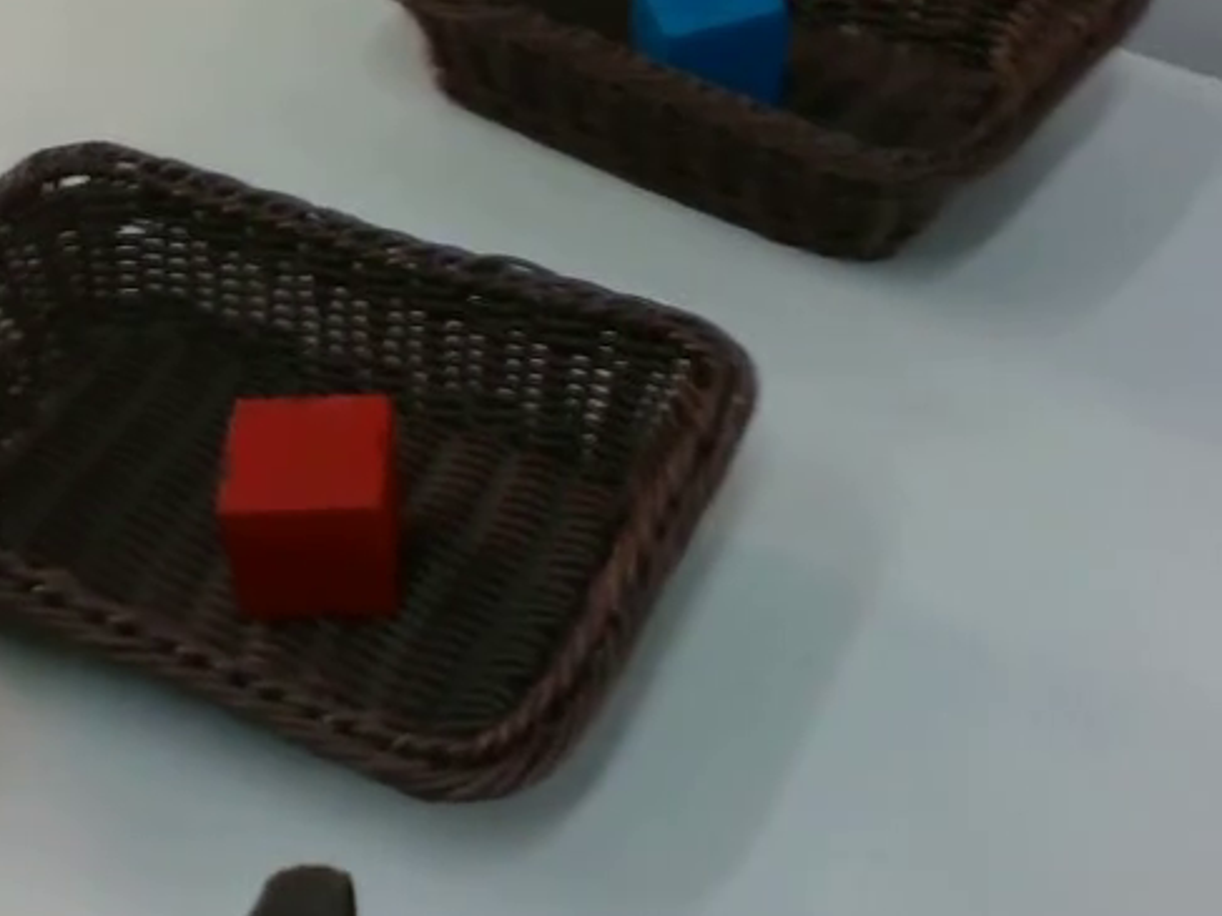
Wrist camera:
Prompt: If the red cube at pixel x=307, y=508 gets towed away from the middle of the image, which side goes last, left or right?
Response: Right

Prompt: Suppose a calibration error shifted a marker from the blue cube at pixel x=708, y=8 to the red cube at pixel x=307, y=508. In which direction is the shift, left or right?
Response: Left

